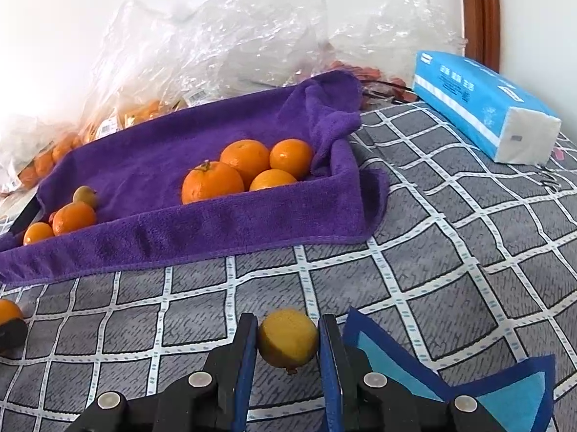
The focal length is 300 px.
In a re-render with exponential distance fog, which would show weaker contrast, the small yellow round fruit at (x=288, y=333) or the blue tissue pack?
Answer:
The blue tissue pack
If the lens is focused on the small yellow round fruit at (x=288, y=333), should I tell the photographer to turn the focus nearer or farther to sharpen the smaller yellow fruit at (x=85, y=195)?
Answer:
Farther
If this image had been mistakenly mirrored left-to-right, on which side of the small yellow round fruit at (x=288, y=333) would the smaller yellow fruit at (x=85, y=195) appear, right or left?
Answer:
Right
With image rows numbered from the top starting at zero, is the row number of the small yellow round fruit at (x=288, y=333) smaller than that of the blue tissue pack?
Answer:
No
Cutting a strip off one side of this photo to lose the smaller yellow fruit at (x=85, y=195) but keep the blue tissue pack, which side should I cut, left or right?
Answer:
Left
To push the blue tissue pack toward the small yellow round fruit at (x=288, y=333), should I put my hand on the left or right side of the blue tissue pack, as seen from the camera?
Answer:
Right
